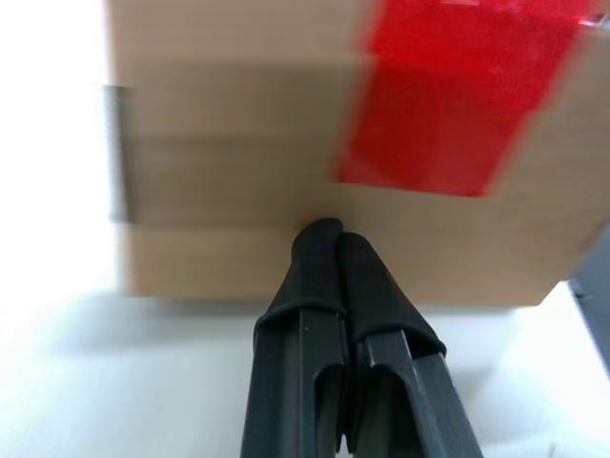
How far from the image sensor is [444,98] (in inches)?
2.94

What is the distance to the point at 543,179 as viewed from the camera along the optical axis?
0.088m

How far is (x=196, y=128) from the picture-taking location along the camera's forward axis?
76mm

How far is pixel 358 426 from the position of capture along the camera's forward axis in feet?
0.201

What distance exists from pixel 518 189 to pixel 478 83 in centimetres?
3.1

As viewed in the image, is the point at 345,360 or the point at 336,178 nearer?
the point at 345,360

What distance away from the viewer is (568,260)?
107mm

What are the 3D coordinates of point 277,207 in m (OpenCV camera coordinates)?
(-0.006, -0.005, 0.087)

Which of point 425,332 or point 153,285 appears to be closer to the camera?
point 425,332

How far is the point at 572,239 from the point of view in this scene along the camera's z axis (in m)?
0.101

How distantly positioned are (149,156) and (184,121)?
0.45 inches

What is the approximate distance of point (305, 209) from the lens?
0.088m

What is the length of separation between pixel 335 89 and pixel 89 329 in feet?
0.297

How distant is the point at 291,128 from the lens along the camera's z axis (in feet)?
0.253

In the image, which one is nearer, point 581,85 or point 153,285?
point 581,85

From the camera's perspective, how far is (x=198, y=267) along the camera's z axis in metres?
0.094

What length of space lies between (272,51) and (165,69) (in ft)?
0.066

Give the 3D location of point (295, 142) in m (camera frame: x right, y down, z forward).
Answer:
(-0.002, -0.019, 0.079)

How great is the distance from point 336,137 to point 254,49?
0.024 m

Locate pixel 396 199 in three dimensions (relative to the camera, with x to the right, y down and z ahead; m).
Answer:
(0.022, -0.007, 0.088)
